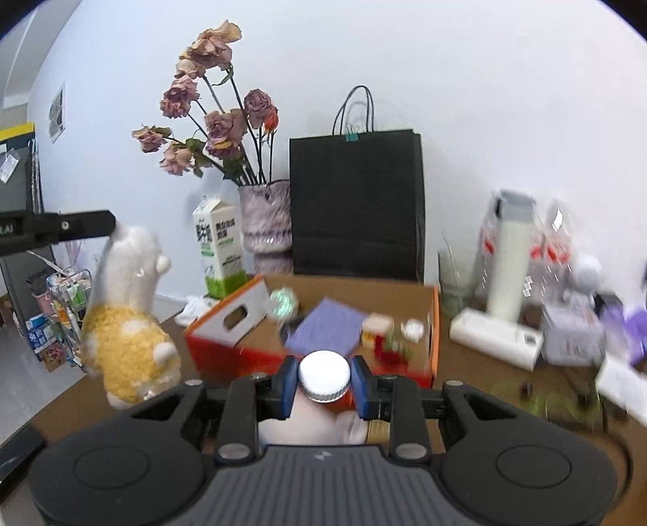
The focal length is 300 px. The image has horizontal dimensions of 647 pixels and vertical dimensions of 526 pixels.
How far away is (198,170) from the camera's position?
1.868ft

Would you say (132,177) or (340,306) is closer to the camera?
(340,306)

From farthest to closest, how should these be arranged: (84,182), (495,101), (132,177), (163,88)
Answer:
(84,182) → (132,177) → (163,88) → (495,101)

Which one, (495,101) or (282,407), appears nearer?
(282,407)

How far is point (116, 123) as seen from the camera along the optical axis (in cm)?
86.7

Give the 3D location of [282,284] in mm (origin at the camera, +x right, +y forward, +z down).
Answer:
(-83, 572, -16)

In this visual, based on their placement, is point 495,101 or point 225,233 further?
point 225,233

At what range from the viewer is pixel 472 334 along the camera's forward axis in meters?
0.422

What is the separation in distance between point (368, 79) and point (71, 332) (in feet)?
6.694

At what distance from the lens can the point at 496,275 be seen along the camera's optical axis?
0.436 m

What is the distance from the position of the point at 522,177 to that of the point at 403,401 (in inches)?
22.80

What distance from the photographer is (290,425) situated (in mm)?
277

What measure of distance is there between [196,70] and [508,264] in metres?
0.665

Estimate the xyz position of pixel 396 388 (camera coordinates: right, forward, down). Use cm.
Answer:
(2.2, 9.0, 3.0)

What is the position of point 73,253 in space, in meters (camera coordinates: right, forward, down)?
(-1.647, 1.454, -0.254)

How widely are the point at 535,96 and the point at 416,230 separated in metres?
0.380

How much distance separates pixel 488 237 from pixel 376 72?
40.1 centimetres

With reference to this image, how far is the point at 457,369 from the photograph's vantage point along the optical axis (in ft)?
1.273

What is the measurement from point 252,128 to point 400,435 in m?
0.559

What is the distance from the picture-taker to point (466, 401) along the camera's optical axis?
0.253 ft

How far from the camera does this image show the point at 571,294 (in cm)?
45.6

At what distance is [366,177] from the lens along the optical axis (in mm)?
499

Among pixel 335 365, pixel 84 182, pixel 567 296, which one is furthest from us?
pixel 84 182
